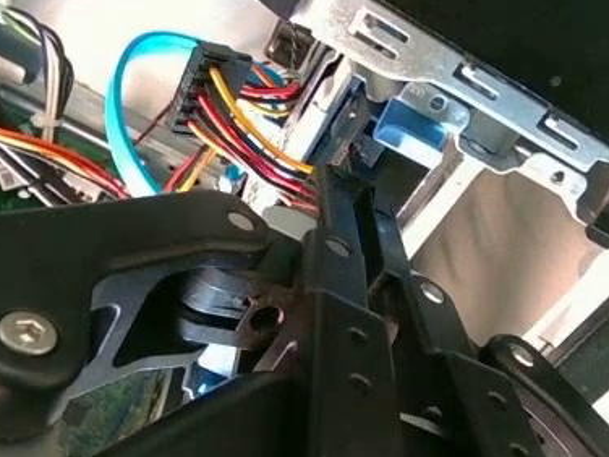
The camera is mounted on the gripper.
Check if the surface at <530, 41> is closer to camera than the surface at <8, 394>. Answer: No.
Depth reading at the surface at <345, 205> in cm? Answer: Around 14.1 cm.
Need the closer of the surface at <41, 282> and the surface at <106, 399> to the camera. Answer: The surface at <41, 282> is the nearer one.
